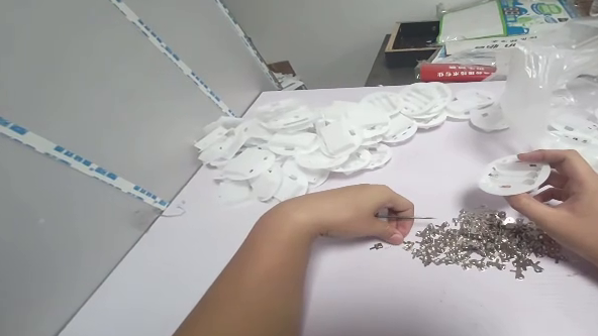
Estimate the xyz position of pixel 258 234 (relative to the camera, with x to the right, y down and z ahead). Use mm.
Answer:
(-30, 73, 282)

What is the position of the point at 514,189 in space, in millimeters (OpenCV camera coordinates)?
(184, 23, 237)

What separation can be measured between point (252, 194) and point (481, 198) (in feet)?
0.990

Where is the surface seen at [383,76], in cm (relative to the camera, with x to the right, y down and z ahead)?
(23.8, -34.8, 92.4)

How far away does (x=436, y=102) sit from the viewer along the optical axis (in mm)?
445

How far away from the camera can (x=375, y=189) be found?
298 millimetres

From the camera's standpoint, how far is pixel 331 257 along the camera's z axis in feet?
1.140

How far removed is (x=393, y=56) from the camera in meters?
0.943

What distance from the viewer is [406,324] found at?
0.254m

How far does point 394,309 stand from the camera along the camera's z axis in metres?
0.271

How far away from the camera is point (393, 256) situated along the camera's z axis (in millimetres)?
319

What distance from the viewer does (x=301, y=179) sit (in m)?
0.441

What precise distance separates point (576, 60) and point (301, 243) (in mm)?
470

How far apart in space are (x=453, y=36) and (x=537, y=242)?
0.864 meters

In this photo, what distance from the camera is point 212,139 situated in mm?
553
